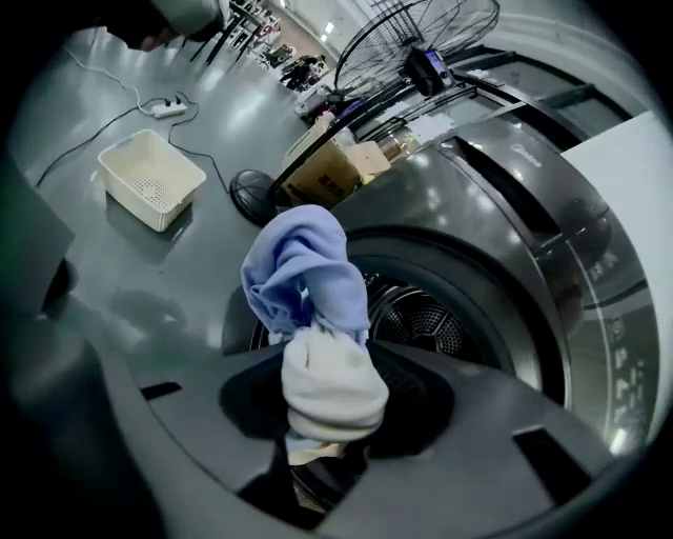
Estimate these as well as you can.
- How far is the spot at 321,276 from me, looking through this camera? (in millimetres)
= 96
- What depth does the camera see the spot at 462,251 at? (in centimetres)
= 13.0
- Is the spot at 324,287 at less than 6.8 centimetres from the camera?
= No.
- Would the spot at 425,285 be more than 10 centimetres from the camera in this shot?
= Yes.
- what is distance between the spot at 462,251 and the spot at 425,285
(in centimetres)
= 5.1
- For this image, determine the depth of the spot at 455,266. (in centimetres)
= 13.5
